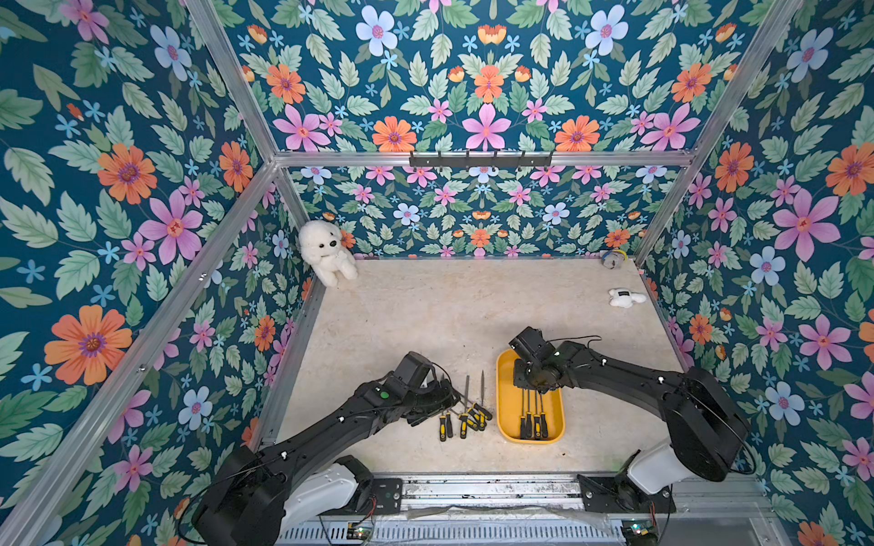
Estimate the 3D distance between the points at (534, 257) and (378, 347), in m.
0.66
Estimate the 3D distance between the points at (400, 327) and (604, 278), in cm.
72.9
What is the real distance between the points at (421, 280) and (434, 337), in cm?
23.7
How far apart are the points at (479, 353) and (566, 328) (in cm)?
28.7
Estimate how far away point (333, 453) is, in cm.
51.0
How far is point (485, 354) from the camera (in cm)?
99.1
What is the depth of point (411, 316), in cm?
107.5
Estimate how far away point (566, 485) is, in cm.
76.9
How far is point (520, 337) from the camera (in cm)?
70.9
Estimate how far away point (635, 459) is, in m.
0.66
